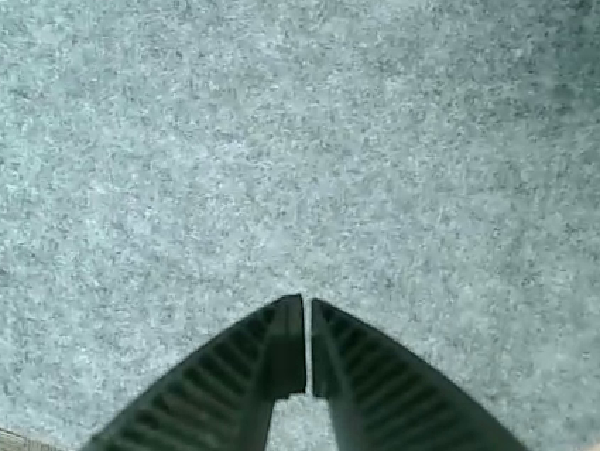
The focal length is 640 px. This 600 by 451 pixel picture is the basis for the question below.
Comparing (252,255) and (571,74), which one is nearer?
(571,74)

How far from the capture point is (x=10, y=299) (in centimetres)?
29.7

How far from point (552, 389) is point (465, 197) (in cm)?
8.1

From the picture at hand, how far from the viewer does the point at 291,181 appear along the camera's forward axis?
0.252 m

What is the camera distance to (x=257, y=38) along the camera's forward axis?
243mm

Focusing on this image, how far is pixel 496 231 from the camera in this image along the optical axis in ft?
0.770

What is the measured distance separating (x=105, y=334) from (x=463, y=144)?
0.175 meters

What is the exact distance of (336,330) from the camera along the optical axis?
125mm

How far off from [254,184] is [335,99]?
0.155 ft

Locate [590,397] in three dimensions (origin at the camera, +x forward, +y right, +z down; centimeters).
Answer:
(23.4, 10.8, 6.4)

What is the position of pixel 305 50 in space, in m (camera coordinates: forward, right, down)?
(0.239, 0.002, -0.066)

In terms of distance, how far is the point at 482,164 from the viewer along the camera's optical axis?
0.757 ft

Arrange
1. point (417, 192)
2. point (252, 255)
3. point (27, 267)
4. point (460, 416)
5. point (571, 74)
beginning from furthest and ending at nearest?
point (27, 267)
point (252, 255)
point (417, 192)
point (571, 74)
point (460, 416)

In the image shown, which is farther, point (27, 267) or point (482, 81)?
point (27, 267)

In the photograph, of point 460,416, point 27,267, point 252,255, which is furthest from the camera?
point 27,267

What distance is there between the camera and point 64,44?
0.264m

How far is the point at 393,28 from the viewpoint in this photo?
229mm

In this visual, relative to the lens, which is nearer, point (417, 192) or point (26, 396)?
point (417, 192)

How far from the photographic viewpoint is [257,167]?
0.833 feet

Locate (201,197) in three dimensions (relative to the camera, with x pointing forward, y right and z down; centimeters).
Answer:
(26.3, -4.0, -1.2)

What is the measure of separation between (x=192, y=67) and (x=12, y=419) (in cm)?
18.7

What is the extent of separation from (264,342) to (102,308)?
0.187 metres

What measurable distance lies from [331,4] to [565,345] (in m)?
0.154
